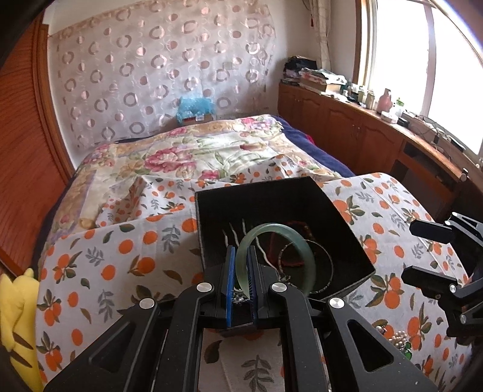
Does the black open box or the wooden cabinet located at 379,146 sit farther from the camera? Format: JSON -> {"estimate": "wooden cabinet"}
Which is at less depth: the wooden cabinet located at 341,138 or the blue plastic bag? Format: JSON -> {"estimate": "wooden cabinet"}
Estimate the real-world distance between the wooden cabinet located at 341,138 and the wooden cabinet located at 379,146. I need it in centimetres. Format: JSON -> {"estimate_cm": 38}
